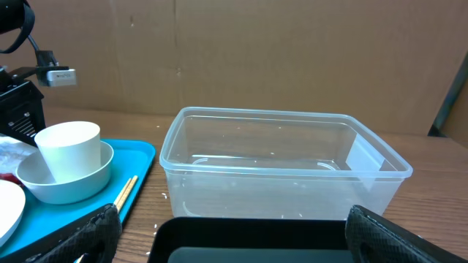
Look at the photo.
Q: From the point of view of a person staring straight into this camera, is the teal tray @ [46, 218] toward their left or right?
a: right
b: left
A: a
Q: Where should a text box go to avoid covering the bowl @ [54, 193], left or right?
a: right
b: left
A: a
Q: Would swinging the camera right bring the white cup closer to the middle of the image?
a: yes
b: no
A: b
